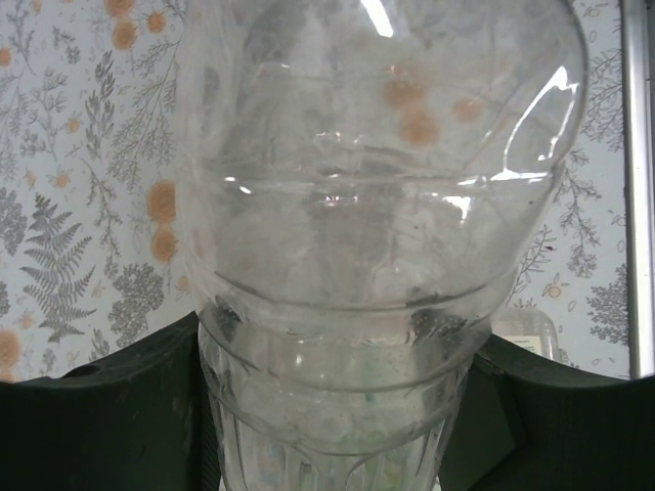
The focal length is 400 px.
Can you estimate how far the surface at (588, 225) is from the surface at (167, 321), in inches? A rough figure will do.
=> 14 inches.
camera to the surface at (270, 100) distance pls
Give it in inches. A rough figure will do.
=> 12 inches.
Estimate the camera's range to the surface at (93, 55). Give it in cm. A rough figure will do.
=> 41 centimeters.
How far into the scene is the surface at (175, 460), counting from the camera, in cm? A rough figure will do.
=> 9 centimeters.
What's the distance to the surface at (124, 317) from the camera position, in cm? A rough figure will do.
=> 39 centimeters.
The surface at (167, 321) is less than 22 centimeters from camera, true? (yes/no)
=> No.
